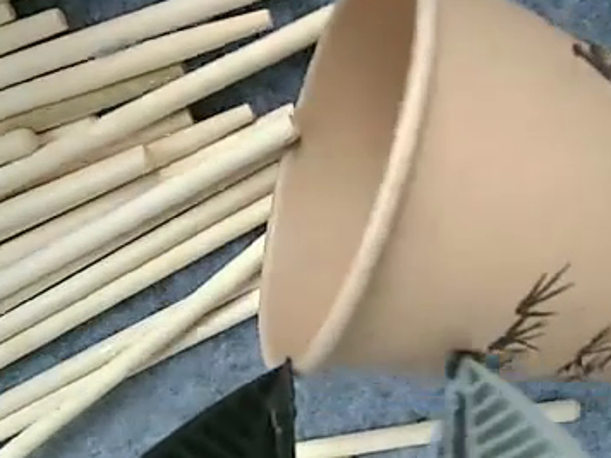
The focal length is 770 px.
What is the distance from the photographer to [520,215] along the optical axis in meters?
0.113

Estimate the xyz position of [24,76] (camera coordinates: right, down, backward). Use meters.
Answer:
(-0.057, -0.031, -0.164)

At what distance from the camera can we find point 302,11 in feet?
0.521

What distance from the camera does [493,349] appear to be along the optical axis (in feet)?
0.410

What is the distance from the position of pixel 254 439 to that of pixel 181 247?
0.075 metres

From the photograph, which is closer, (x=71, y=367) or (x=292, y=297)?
(x=292, y=297)

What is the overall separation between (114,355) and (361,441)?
0.066m

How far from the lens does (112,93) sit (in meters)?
0.164

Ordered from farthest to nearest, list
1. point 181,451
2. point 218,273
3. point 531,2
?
point 218,273 > point 531,2 > point 181,451

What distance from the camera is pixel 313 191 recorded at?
0.544 ft

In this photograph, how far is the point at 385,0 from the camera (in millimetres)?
138

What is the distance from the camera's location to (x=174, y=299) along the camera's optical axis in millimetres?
189

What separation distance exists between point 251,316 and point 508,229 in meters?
0.092

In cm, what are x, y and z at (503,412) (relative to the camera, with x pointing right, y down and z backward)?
(2.8, 2.6, -10.7)

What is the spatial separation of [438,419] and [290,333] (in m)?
0.065

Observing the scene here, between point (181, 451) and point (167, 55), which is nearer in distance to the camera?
point (181, 451)

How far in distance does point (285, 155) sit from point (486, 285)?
64 millimetres

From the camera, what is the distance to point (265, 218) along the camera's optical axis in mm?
175

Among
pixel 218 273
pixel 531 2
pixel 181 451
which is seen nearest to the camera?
pixel 181 451

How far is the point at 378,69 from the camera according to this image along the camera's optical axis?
15.1cm

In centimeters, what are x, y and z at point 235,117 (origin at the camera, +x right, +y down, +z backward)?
(-1.4, -2.3, -16.4)

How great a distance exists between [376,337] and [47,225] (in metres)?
0.094

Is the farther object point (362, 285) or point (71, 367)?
point (71, 367)
